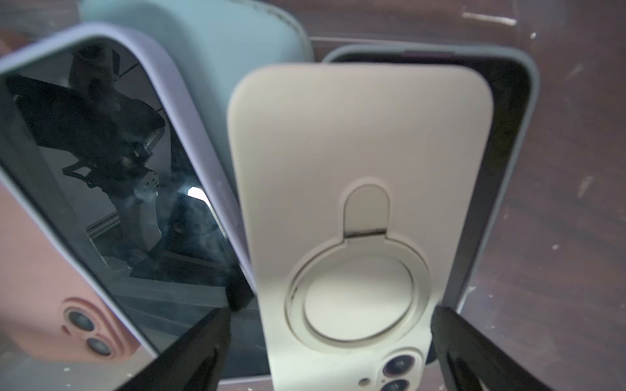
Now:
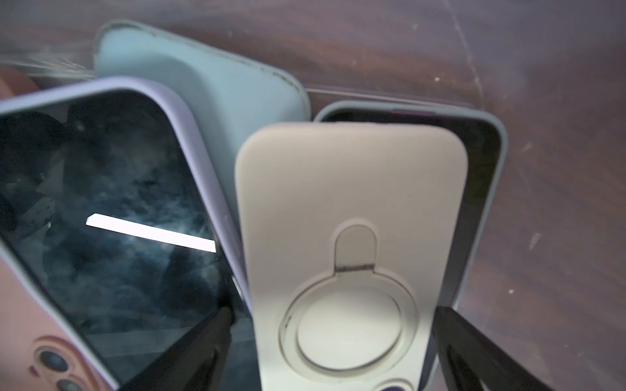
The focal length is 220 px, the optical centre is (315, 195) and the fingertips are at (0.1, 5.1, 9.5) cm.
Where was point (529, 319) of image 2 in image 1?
[575, 274]
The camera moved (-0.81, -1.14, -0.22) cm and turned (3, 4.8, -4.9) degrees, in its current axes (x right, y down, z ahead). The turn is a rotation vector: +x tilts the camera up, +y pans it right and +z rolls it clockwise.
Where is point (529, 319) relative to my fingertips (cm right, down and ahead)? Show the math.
In image 1: (575, 274)
Lens distortion: small, but non-square pixels can throw off triangulation
Depth by eye ~ 12.4 cm
Right of the camera ~ 12.1 cm
Down from the camera ~ 6.5 cm
Offset = (right, down, depth) - fingertips = (12.1, 6.5, 12.4) - (0.1, 5.1, 9.5) = (12.0, 1.4, 2.9) cm
Is that point where the fingertips would close? no
